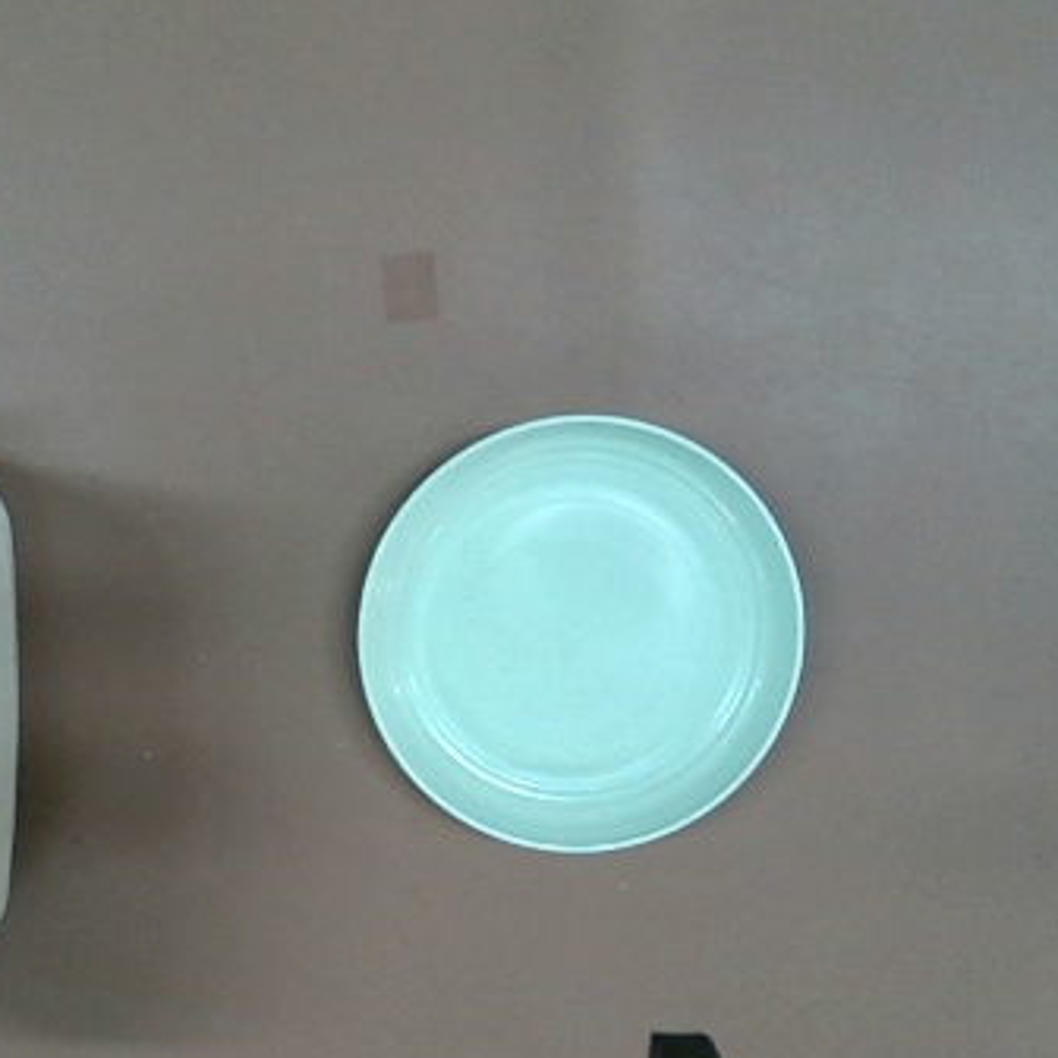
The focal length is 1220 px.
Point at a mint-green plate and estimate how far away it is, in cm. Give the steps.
Pixel: (584, 593)
Endpoints: (360, 634), (801, 634)
Apparent size = 801 - 360 = 441 px
Real size ≈ 19.9 cm
Distance = focal length · real size / apparent size = 1220 · 19.9 / 441 = 55.1 cm
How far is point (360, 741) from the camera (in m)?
0.58
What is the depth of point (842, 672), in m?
0.57
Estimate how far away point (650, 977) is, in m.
0.59
